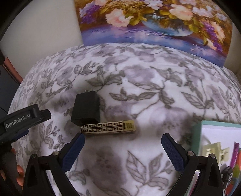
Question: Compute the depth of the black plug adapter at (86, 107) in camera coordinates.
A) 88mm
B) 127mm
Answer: B) 127mm

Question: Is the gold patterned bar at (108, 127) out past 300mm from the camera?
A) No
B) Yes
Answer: A) No

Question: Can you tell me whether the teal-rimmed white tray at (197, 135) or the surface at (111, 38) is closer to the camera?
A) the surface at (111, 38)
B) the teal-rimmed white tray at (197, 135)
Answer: B) the teal-rimmed white tray at (197, 135)

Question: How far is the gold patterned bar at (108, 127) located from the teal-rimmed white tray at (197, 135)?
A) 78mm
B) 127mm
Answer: B) 127mm

